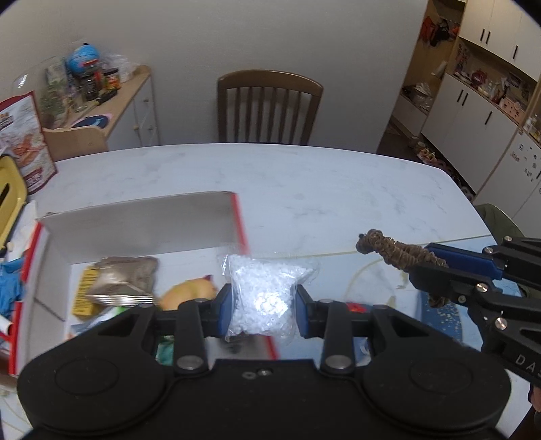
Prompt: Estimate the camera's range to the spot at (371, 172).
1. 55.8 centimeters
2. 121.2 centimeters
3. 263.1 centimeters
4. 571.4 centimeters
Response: 1

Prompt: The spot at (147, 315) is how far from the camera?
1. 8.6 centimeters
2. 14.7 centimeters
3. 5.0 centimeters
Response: 1

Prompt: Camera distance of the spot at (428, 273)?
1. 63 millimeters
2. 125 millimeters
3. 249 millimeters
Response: 2

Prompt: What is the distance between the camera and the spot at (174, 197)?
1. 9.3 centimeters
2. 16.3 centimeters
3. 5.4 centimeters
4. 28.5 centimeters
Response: 4

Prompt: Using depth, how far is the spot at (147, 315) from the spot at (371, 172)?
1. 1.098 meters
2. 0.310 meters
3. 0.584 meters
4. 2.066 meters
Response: 3

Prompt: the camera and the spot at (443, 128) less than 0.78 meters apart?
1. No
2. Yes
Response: 1

